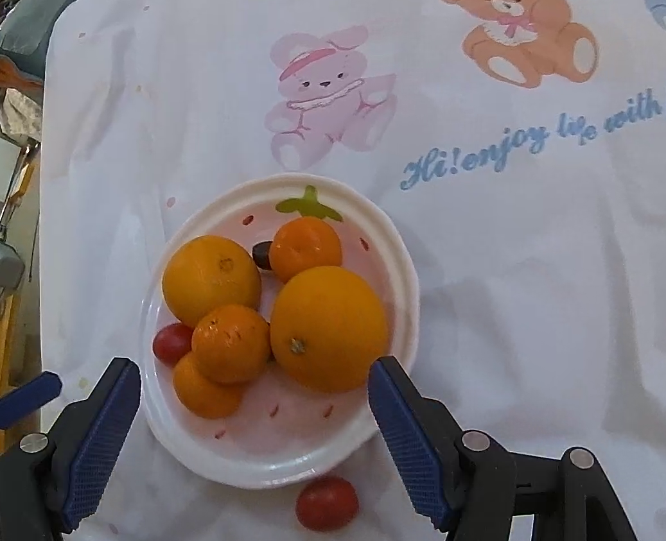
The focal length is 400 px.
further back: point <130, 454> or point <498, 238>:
point <130, 454>
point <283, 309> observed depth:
19 cm
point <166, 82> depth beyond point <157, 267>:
9 cm
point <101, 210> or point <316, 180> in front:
point <316, 180>
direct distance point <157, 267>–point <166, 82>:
23 cm
